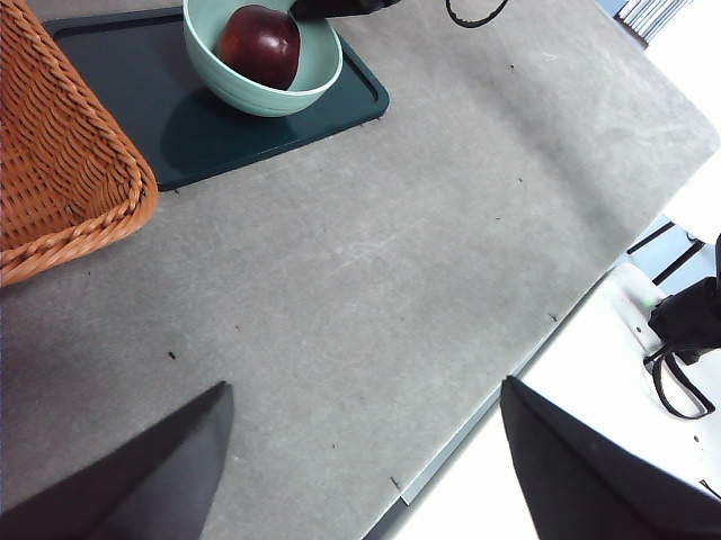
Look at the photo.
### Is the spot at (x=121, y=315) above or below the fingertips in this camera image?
above

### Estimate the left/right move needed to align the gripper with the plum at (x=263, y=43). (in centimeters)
left by 8.0 cm

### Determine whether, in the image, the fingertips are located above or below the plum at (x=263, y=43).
below

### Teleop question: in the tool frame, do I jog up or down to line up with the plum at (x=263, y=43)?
up

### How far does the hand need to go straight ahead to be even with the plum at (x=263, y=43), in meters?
0.311 m

